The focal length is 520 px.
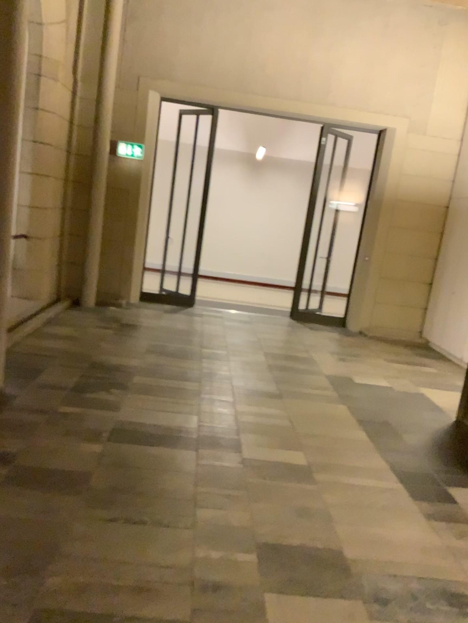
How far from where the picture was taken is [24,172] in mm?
3988

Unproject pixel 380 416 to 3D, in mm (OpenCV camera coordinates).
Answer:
(1295, 983, 4602)

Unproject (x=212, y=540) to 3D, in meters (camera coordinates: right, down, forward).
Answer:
(-0.10, 1.15, 2.55)

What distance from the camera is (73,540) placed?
2398mm

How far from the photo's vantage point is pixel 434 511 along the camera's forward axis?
3.15 meters

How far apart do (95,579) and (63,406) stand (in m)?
1.83

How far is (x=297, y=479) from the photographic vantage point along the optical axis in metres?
3.28

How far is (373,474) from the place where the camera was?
3514 millimetres

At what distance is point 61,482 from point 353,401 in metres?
2.87

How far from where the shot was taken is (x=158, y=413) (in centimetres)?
395

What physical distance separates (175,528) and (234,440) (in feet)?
3.71

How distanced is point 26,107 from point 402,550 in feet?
12.7

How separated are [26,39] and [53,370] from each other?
2.59 m

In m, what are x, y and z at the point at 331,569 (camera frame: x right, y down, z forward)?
(0.47, 1.26, 2.48)

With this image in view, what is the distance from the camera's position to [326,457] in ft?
12.0

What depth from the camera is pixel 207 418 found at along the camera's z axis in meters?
4.00

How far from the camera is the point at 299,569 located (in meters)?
2.45
